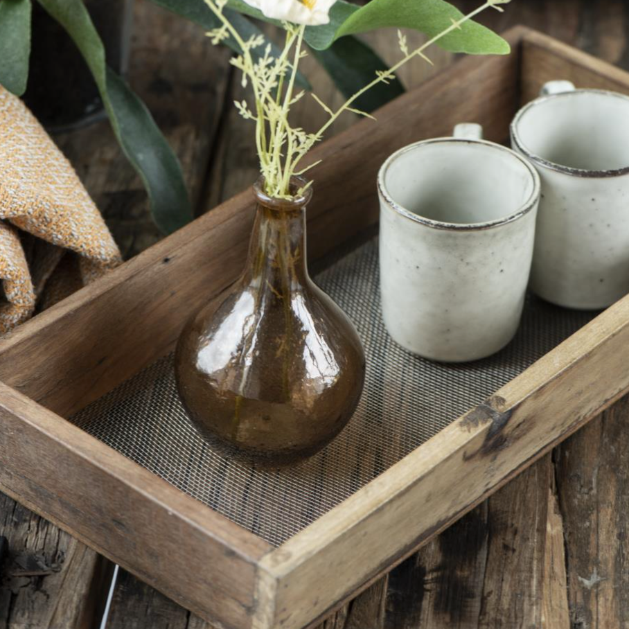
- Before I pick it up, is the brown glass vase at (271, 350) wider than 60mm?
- yes
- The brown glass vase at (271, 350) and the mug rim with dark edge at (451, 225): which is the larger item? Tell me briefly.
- Looks like the brown glass vase.
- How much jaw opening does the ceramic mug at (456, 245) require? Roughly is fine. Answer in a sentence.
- It measures about 75mm.
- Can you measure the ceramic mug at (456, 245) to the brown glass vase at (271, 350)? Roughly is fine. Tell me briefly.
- Roughly 111mm in a straight line.
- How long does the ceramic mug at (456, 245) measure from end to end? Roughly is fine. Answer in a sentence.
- I'd guess 116mm.
